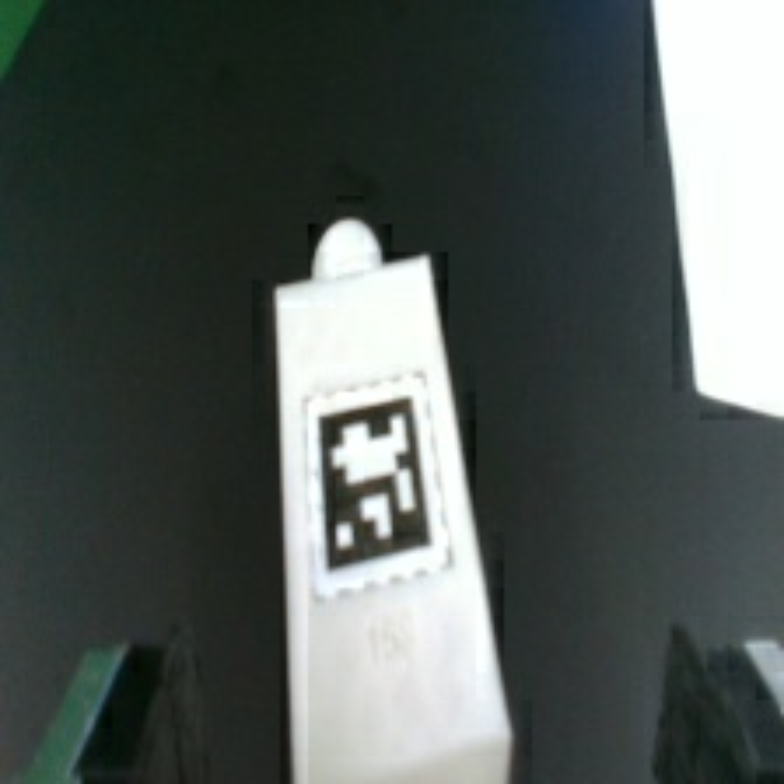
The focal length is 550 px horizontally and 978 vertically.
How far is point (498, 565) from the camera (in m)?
0.139
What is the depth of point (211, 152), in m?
0.194
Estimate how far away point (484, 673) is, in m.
0.095
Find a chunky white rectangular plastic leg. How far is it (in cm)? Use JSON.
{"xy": [397, 680], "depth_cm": 9.4}
